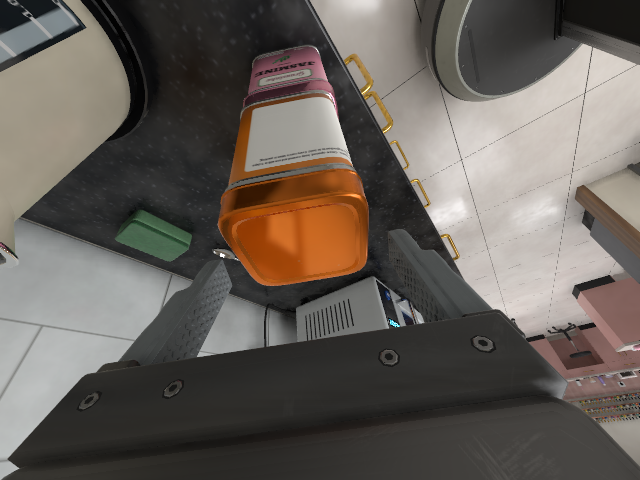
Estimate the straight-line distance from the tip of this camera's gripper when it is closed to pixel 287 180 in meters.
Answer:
0.052

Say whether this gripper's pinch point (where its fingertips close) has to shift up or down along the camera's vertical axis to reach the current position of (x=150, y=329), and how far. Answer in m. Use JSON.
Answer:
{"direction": "down", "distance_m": 0.024}

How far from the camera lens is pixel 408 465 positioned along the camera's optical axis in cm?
3.8

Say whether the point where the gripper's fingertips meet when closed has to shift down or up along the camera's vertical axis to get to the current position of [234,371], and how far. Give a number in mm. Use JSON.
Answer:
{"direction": "down", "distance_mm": 20}

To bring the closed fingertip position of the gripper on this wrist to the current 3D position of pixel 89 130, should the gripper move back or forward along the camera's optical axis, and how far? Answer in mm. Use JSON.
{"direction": "forward", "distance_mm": 50}

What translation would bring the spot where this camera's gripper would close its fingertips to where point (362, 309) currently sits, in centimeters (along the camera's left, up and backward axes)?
(-11.1, -15.7, -44.9)

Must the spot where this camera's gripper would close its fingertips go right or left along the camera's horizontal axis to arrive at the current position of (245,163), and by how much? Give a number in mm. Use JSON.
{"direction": "left", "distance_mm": 34}

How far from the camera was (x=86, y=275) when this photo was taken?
426 millimetres

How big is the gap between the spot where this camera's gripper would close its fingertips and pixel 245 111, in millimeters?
120

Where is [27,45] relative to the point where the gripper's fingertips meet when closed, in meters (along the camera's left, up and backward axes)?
(0.174, 0.133, -0.002)

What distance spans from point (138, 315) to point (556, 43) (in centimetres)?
143.5

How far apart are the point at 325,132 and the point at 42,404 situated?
1.640 feet

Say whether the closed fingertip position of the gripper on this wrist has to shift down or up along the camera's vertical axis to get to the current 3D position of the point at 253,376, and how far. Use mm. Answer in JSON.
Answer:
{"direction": "down", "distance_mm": 20}

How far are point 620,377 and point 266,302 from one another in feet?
23.977

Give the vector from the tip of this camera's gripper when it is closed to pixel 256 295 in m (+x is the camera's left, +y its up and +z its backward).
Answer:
(0.166, -0.140, -0.525)

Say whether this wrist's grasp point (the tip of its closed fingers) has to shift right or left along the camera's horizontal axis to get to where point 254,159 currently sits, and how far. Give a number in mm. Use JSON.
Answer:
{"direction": "left", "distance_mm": 29}

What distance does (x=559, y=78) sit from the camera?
1.169 meters

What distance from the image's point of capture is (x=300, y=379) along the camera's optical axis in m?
0.054

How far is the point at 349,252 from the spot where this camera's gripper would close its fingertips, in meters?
0.026

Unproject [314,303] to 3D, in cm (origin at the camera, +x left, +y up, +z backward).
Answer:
(1.6, -17.9, -69.7)
